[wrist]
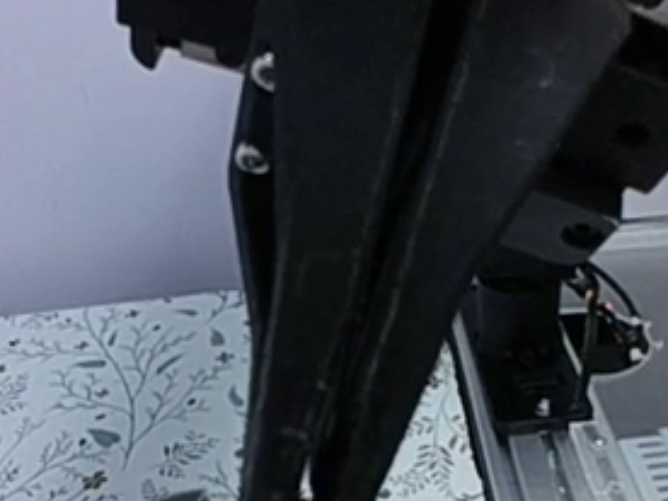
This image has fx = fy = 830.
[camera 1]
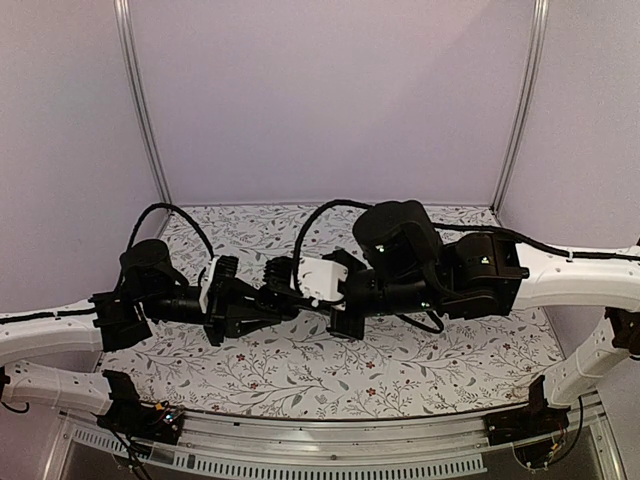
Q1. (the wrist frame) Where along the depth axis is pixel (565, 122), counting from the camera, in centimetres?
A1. about 9.4 cm

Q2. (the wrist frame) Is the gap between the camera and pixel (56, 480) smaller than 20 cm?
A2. no

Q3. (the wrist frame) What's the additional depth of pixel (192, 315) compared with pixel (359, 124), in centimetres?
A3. about 63.7 cm

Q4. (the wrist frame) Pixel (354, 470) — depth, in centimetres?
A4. about 8.9 cm

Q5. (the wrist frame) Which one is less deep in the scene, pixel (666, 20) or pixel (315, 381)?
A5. pixel (315, 381)

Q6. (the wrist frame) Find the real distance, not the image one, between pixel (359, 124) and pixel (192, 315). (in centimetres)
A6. about 65.4 cm

